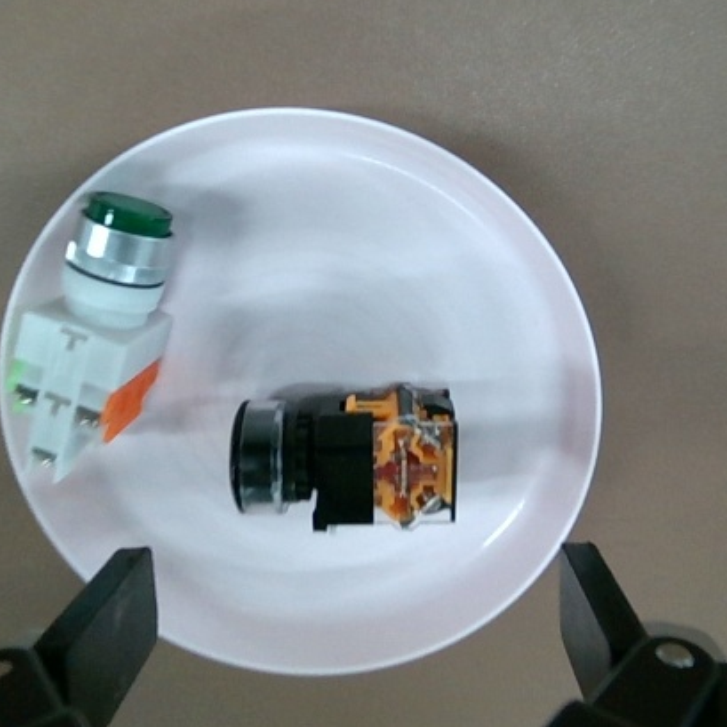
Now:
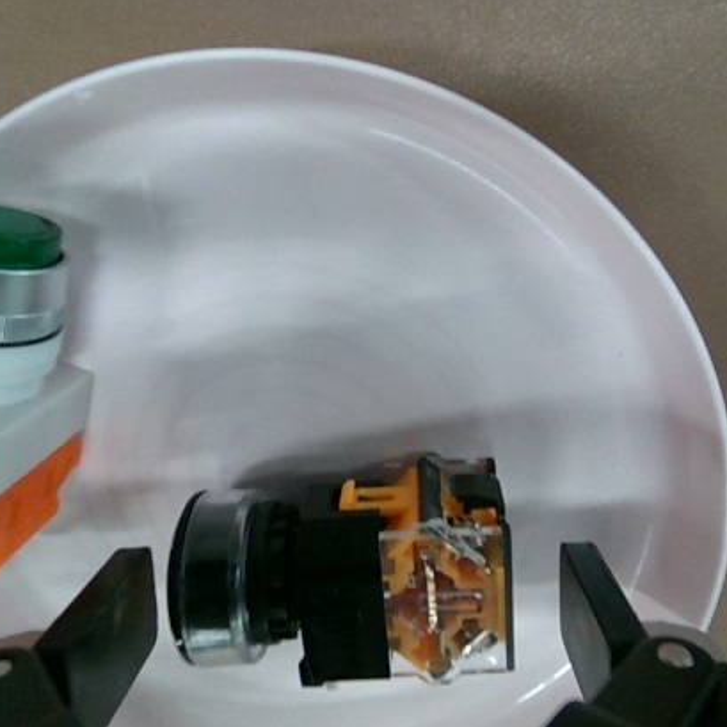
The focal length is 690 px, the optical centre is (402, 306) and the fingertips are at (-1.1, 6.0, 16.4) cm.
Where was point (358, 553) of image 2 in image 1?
[359, 436]
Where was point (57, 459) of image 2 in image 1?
[148, 373]
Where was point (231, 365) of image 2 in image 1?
[272, 315]
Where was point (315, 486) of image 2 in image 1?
[326, 400]
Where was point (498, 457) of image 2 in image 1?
[451, 388]
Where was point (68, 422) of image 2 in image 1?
[157, 348]
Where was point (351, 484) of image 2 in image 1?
[352, 397]
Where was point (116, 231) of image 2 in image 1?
[202, 219]
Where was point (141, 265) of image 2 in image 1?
[215, 243]
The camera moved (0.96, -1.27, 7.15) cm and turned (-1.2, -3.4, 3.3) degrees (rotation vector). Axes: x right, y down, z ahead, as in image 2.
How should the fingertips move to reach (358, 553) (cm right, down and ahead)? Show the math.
Match in image 1: (359, 436)
Lens distortion: small
With the camera's turn undone = (359, 436) rotated by (1.2, 3.4, -3.3) degrees = (407, 422)
Parallax in y = 422 - 553 = -131 px
Pixels from centre = 422 - 306 = 116 px
Depth = (focal length × move down - pixels from centre × move ahead) / parallax = (690 × (-1.27) - 116 × 7.15) / (-131) = (-876.3 - 829.4) / (-131) = -1705.7 / (-131) = 13.0 cm
Right of the camera = (x - centre x) × depth / focal length = (358 - 402) × 13.0 / 690 = -0.8 cm
Down from the camera = (y - centre y) × depth / focal length = (553 - 306) × 13.0 / 690 = 4.7 cm
From the fingertips = (right, down, depth) - fingertips = (-0.8, 4.7, 13.0) - (-1.1, 6.0, 16.4) = (0.3, -1.3, -3.4) cm
Would closing now pinch that exact spot? maybe
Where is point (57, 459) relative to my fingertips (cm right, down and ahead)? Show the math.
Match in image 1: (148, 373)
Lens distortion: small
With the camera's turn undone = (148, 373) rotated by (1.2, 3.4, -3.3) degrees = (198, 370)
Parallax in x = 198 - 57 = 141 px
Pixels from centre = 198 - 402 = -204 px
Depth = (focal length × move right - pixels from centre × move ahead) / parallax = (690 × 0.96 - (-204) × 7.15) / 141 = (662.4 - (-1458.6)) / 141 = 2121 / 141 = 15.0 cm
Right of the camera = (x - centre x) × depth / focal length = (57 - 402) × 15.0 / 690 = -7.5 cm
Down from the camera = (y - centre y) × depth / focal length = (459 - 306) × 15.0 / 690 = 3.3 cm
From the fingertips = (right, down, depth) - fingertips = (-7.5, 3.3, 15.0) - (-1.1, 6.0, 16.4) = (-6.4, -2.7, -1.4) cm
Would closing now pinch that exact spot? no
